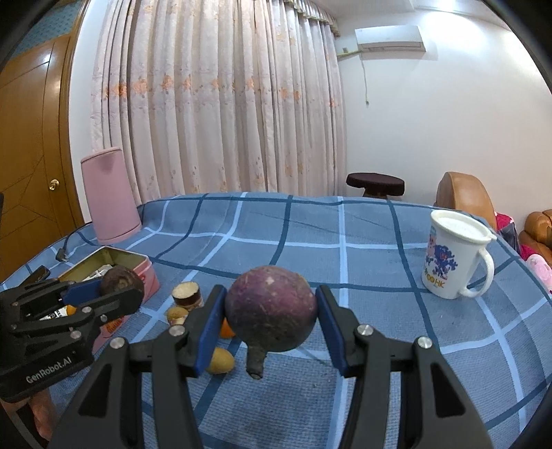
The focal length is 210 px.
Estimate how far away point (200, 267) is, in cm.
30.7
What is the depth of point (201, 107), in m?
1.104
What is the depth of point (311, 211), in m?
0.397
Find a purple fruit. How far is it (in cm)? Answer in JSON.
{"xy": [271, 308], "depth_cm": 9.2}
